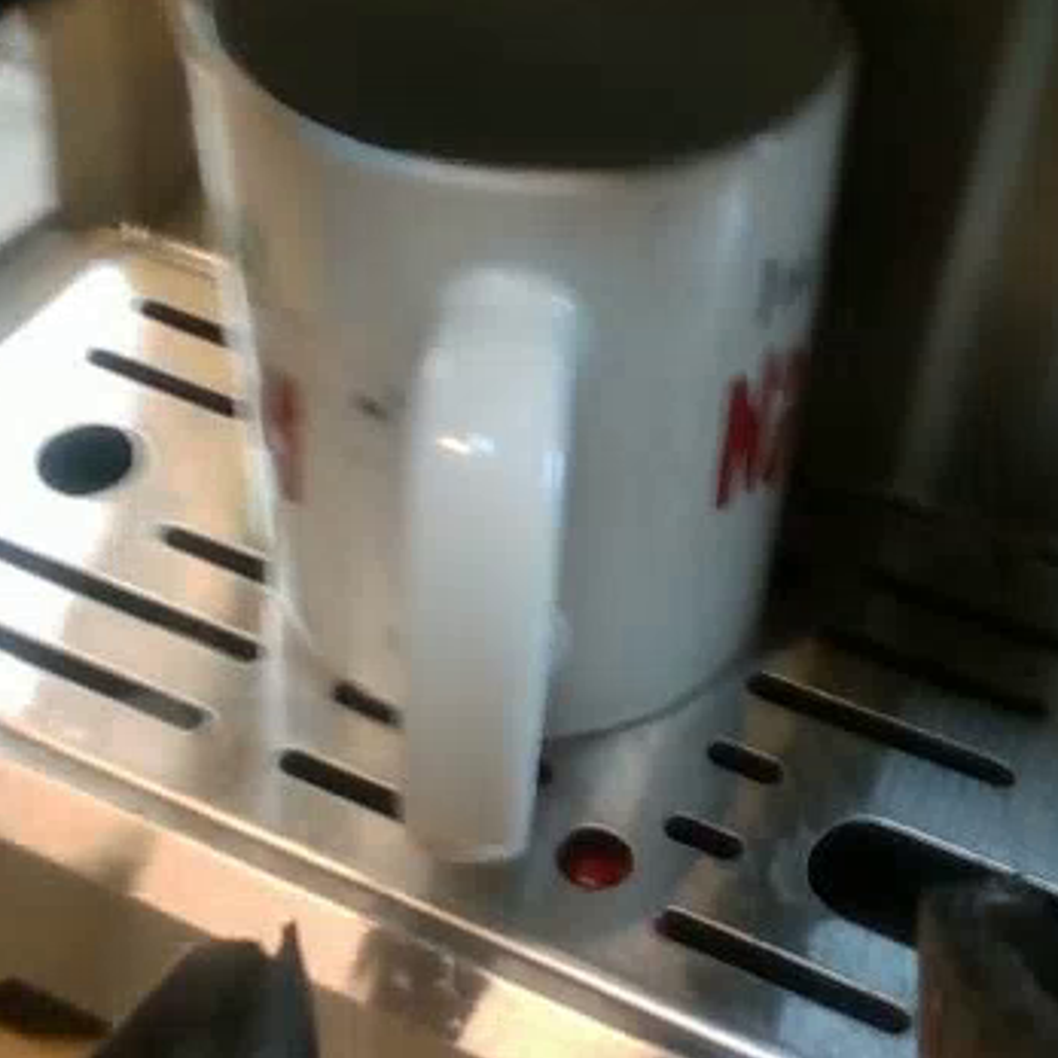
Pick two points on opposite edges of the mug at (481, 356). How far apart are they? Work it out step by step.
Real size ≈ 7.9 cm
Edges: (253, 394), (815, 301)
Size in the image = sqrt((815 - 253)^2 + (394 - 301)^2) = 570 px
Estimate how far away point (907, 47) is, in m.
0.274
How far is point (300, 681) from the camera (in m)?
0.292
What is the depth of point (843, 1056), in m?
0.254
